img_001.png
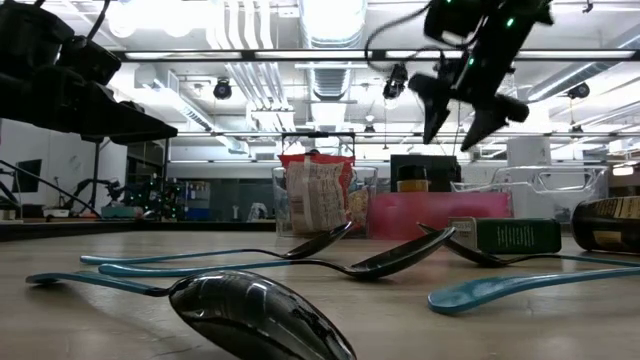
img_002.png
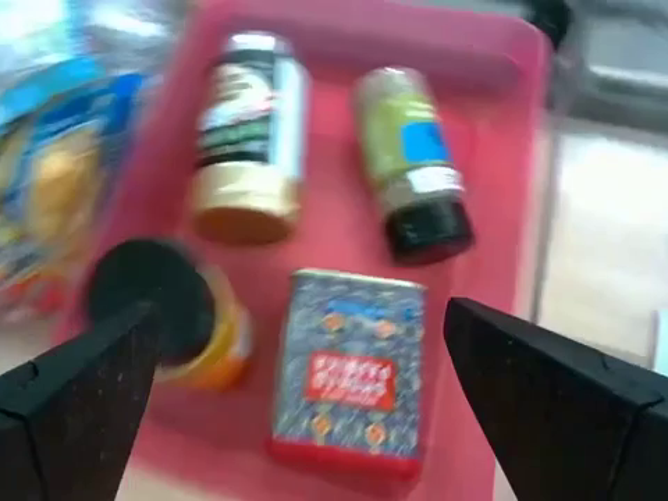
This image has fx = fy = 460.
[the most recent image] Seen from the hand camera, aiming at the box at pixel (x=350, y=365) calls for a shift down.
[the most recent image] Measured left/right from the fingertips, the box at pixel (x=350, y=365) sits 1 inch to the right.
